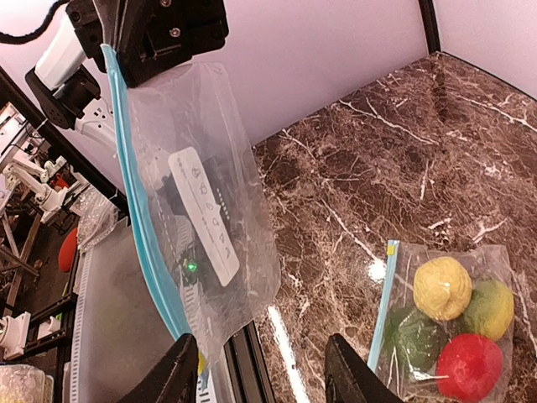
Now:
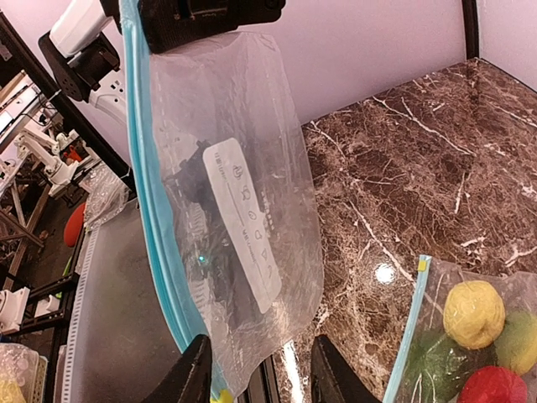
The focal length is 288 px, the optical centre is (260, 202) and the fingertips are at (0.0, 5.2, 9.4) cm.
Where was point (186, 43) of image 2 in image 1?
[152, 77]
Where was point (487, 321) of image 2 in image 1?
[453, 292]
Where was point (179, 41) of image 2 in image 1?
[147, 76]
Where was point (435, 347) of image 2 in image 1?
[405, 321]
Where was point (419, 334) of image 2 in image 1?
[394, 313]
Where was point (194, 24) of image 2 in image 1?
[157, 62]
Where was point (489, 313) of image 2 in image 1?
[454, 284]
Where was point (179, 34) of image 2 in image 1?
[146, 72]
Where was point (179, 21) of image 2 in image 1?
[146, 60]
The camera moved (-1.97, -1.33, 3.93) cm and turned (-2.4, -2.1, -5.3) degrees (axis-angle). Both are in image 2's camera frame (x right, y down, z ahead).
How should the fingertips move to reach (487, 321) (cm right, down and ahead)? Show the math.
Same point in image 1: (453, 292)
Lens distortion: too large to triangulate
Estimated depth ≈ 20.3 cm
Right of the camera ≈ 22.2 cm
Down from the camera ≈ 11.7 cm
From the fingertips = (right, down, depth) − fingertips = (22.2, 11.7, 20.3) − (0.0, 5.2, 9.4) = (22.2, 6.5, 10.9) cm
If I closed now, would that point be between the fingertips? no
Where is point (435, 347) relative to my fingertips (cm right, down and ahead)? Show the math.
Same point in image 1: (405, 321)
Lens distortion: too large to triangulate
Estimated depth ≈ 22.4 cm
Right of the camera ≈ 17.3 cm
Down from the camera ≈ 14.3 cm
From the fingertips = (right, down, depth) − fingertips = (17.3, 14.3, 22.4) − (0.0, 5.2, 9.4) = (17.3, 9.1, 13.0) cm
If I closed now, would that point be between the fingertips? no
